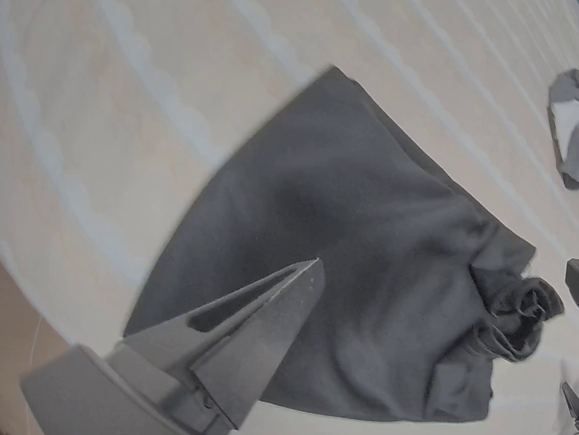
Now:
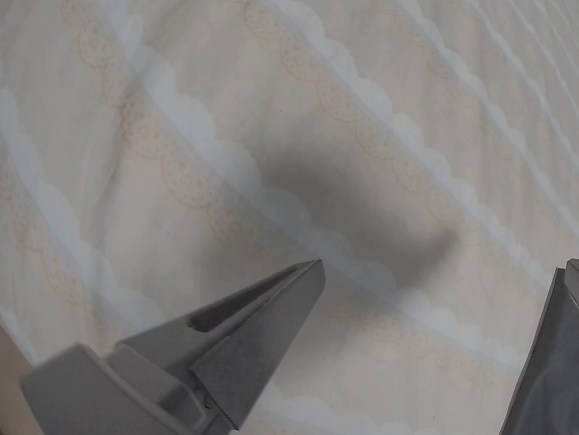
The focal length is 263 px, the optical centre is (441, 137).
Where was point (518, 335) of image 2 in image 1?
[212, 108]
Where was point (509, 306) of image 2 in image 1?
[204, 56]
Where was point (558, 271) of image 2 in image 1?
[325, 72]
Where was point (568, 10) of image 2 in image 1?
out of view
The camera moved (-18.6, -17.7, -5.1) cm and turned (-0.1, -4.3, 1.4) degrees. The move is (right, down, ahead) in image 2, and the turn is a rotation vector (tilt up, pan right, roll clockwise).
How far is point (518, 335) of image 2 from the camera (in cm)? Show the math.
Same point in image 1: (212, 108)
Lens distortion: too large to triangulate
Estimated depth ≈ 18.1 cm
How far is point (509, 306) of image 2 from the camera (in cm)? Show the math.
Same point in image 1: (204, 56)
Lens distortion: too large to triangulate
Estimated depth ≈ 18.1 cm
